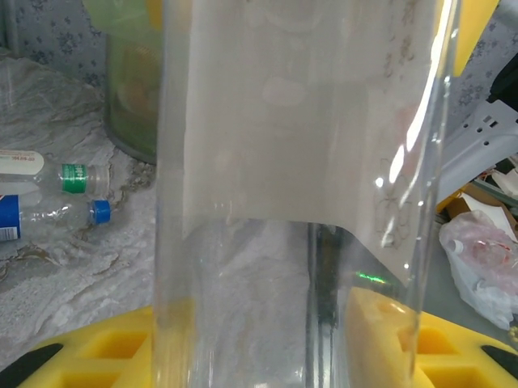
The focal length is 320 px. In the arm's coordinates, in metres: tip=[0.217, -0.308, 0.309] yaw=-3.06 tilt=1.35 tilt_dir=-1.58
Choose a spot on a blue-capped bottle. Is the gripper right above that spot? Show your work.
Blue-capped bottle: pixel (57, 218)
Going straight down, the gripper lands: below the picture
Error right in the picture ≈ -0.175 m
Error up in the picture ≈ 0.229 m
Picture right, in the arm's axes = (cos(yaw), sin(yaw)) = (cos(-3.06), sin(-3.06)) = (-0.997, -0.082)
Picture up, in the arm's axes = (-sin(yaw), cos(yaw)) = (0.082, -0.997)
Move = error right × picture right + error up × picture up = -0.175 × (-0.997, -0.082) + 0.229 × (0.082, -0.997) = (0.193, -0.214) m
New position = tip + move = (0.217, -0.308) + (0.193, -0.214) = (0.410, -0.522) m
Length of the move = √(0.193² + (-0.214)²) = 0.288 m
Lined up (within 0.02 m)? 0.288 ≥ 0.02, so no
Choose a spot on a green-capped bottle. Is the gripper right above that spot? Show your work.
Green-capped bottle: pixel (61, 173)
Going straight down, the gripper lands: below the picture
Error right in the picture ≈ -0.193 m
Error up in the picture ≈ 0.278 m
Picture right, in the arm's axes = (cos(yaw), sin(yaw)) = (cos(-3.06), sin(-3.06)) = (-0.997, -0.082)
Picture up, in the arm's axes = (-sin(yaw), cos(yaw)) = (0.082, -0.997)
Move = error right × picture right + error up × picture up = -0.193 × (-0.997, -0.082) + 0.278 × (0.082, -0.997) = (0.215, -0.261) m
New position = tip + move = (0.217, -0.308) + (0.215, -0.261) = (0.432, -0.569) m
Length of the move = √(0.215² + (-0.261)²) = 0.338 m
Lined up (within 0.02 m)? 0.338 ≥ 0.02, so no
